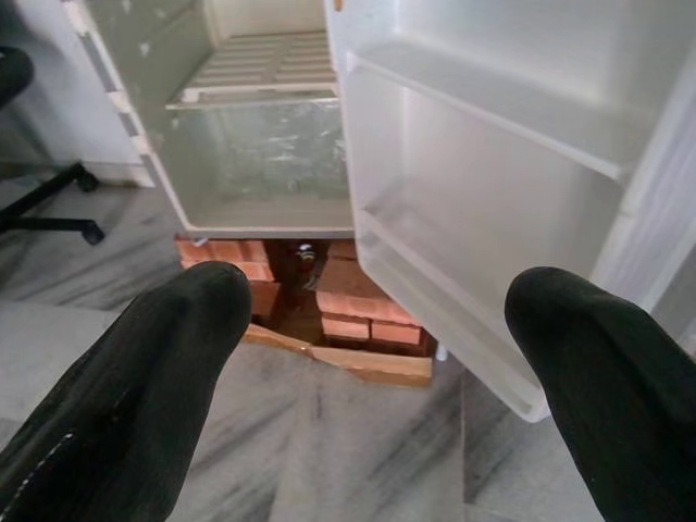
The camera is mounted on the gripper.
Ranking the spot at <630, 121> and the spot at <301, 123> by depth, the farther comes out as the spot at <301, 123>.
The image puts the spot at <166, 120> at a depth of 77.9 centimetres.
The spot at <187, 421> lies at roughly 7.4 centimetres from the camera.
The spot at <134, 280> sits 114.1 centimetres from the camera.
